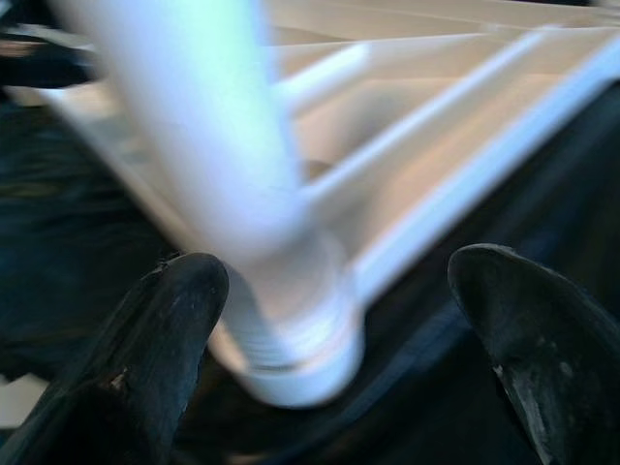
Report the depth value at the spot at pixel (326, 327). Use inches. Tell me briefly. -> Its depth is about 4.9 inches.
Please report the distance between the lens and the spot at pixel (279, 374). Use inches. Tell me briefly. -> It's about 4.9 inches away.
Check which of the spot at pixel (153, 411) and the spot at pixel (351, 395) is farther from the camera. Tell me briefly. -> The spot at pixel (351, 395) lies farther out.
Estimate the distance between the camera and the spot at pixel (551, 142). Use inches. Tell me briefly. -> It's 9.6 inches away.
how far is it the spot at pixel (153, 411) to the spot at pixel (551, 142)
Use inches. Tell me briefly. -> Around 10.5 inches, point to point.
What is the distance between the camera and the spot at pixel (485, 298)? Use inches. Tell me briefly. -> Maybe 3.5 inches.
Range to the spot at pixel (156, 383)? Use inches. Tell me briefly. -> I'd estimate 2.6 inches.
